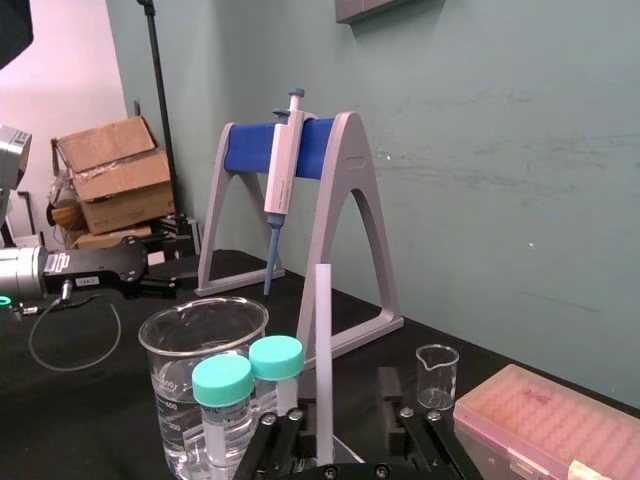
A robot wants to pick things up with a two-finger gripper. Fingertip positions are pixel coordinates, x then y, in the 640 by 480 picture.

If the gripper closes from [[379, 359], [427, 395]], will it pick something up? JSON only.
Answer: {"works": false, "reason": "finger_hits_object"}

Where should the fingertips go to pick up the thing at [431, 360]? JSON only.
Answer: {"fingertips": [[404, 378], [468, 386]]}

